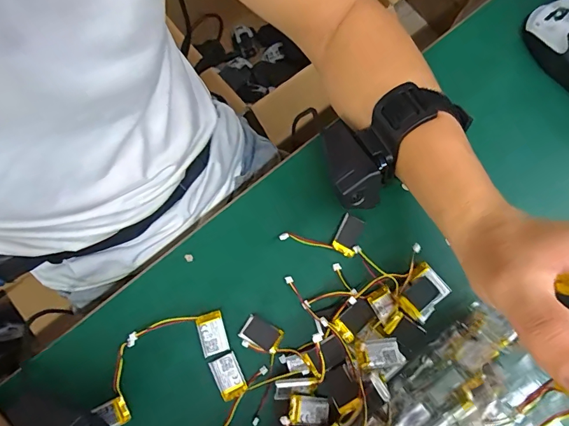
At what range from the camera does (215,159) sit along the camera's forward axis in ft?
1.501

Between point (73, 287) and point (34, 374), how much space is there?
0.172 m

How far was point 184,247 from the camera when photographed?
13.54 inches

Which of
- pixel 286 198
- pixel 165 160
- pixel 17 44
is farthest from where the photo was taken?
pixel 165 160

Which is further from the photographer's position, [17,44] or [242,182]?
[242,182]

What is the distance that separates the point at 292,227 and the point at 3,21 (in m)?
0.219

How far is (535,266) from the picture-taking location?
162mm

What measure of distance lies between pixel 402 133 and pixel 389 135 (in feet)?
0.038

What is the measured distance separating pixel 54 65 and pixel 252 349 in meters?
0.228

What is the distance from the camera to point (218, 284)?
332 millimetres

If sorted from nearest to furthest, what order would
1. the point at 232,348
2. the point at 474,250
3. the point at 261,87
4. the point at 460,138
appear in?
the point at 474,250 < the point at 460,138 < the point at 232,348 < the point at 261,87

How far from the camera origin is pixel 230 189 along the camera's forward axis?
1.594 ft

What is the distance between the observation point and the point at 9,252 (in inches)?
16.12

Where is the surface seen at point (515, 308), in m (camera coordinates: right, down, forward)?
(0.093, 0.038, 0.153)

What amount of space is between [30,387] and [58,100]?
0.207 m

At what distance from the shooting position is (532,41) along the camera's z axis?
358 millimetres

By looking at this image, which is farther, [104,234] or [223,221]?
[104,234]

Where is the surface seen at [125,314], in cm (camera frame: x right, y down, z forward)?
(-12.6, 8.2, 32.4)

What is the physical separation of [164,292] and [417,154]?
0.730 ft

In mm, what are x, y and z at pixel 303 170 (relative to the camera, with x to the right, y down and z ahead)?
(17, -36, 349)

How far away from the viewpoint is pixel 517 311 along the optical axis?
0.151m

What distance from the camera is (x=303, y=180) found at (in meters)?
0.348

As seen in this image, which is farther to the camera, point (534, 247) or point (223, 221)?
point (223, 221)
